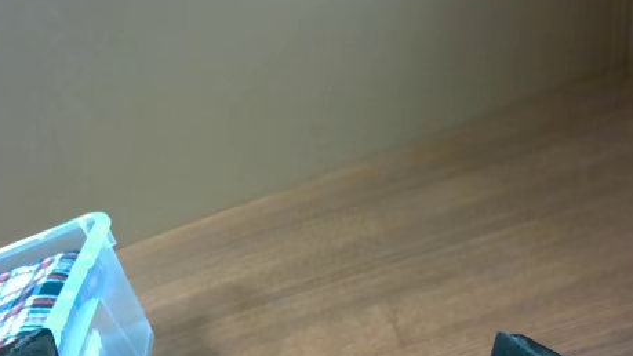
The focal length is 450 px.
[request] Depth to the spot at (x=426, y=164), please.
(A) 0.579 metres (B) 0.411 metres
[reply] A
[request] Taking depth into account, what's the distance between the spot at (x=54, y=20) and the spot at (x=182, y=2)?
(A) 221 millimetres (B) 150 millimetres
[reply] B
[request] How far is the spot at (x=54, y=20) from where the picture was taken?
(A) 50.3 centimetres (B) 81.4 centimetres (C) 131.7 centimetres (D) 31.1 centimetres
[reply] A
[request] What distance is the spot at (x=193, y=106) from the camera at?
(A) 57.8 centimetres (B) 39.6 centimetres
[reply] A
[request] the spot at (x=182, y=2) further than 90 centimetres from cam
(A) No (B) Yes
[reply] A
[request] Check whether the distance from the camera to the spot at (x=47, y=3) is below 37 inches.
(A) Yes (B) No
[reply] A
